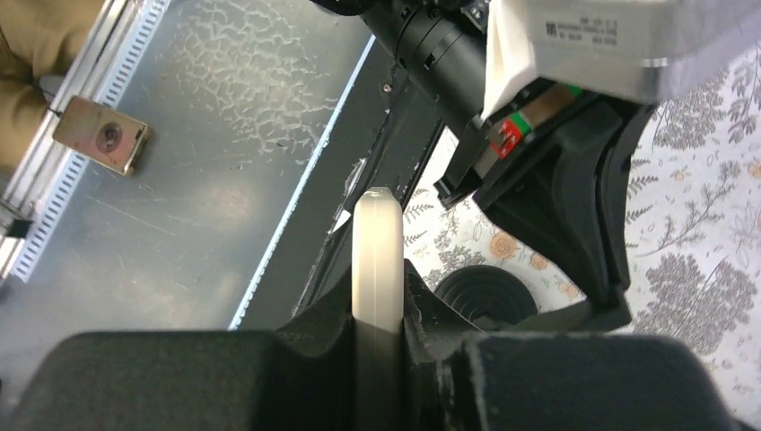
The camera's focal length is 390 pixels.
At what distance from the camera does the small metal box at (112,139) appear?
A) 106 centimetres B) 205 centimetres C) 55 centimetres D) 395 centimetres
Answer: C
